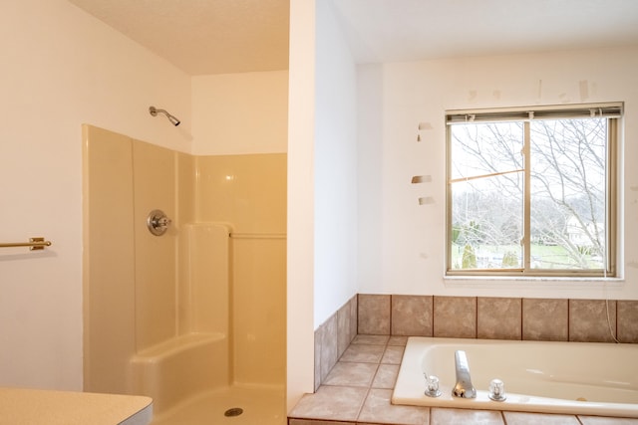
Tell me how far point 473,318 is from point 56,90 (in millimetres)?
2470

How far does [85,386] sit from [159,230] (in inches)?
36.3

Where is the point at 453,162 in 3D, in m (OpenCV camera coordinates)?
(0.85, -0.31, 2.74)

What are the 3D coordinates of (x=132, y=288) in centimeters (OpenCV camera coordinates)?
(-102, 41, 237)

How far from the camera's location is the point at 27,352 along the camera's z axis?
176cm

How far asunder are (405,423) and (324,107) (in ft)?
4.34

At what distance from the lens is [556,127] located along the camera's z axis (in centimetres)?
262

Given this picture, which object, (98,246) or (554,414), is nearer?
(554,414)

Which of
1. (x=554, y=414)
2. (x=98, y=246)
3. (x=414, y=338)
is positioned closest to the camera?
(x=554, y=414)

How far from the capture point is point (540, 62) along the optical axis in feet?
8.37

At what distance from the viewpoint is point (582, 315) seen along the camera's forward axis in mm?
2471

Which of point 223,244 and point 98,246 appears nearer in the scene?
point 98,246

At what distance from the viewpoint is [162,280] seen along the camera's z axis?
2.65 meters

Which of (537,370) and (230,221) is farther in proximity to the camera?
(230,221)

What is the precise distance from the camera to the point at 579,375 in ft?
7.78

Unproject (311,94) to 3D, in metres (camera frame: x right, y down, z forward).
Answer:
(-0.03, -0.49, 1.78)

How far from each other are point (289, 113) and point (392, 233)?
121 cm

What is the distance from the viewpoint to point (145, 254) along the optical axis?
249cm

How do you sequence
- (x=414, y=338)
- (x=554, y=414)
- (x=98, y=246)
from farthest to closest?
(x=414, y=338) → (x=98, y=246) → (x=554, y=414)

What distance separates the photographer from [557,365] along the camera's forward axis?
2396 mm

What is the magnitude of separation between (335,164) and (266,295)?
108 centimetres

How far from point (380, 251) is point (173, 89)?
166cm

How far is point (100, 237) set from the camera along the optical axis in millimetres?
2125
